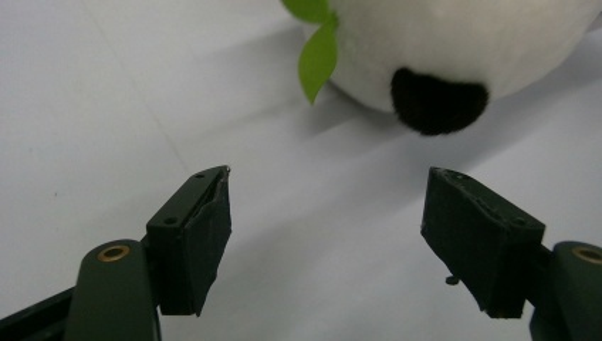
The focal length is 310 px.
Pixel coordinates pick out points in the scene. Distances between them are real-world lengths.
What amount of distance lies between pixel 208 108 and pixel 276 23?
8.8cm

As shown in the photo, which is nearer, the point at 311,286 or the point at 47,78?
the point at 311,286

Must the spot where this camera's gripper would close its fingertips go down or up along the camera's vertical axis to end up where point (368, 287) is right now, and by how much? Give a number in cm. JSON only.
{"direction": "down", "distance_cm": 4.4}

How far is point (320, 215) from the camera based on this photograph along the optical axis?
0.492 ft

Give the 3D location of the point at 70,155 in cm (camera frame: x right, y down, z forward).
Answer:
(-11.3, -0.7, 14.9)

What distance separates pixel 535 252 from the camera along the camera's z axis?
0.068m

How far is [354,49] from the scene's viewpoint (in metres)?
0.138

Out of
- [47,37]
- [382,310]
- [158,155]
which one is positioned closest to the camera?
[382,310]

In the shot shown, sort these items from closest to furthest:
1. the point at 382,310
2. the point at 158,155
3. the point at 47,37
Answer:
the point at 382,310
the point at 158,155
the point at 47,37

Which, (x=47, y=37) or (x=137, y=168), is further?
(x=47, y=37)

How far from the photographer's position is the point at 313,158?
6.51 inches

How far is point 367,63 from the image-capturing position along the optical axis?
14.1 centimetres

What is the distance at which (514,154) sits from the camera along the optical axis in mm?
182

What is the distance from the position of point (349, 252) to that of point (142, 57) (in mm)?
166

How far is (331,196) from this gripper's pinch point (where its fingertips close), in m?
0.043

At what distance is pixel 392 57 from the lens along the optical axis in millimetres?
131

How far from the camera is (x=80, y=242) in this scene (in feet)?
0.428

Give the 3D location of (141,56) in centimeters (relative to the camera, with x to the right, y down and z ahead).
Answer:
(-9.7, -7.0, 18.7)

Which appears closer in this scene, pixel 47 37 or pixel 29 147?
pixel 29 147

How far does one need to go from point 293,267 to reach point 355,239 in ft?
0.107

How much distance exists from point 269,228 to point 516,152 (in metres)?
0.153

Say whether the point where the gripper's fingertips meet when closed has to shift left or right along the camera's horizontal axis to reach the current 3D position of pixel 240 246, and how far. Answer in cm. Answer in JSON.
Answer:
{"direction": "left", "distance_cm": 3.7}

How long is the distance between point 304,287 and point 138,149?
0.348 feet

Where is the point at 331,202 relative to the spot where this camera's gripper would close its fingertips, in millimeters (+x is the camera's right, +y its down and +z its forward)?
(6, 8, 40)

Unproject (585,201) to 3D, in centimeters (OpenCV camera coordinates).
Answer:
(15.9, 1.7, 17.1)

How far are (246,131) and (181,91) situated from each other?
47mm

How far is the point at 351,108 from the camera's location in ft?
0.608
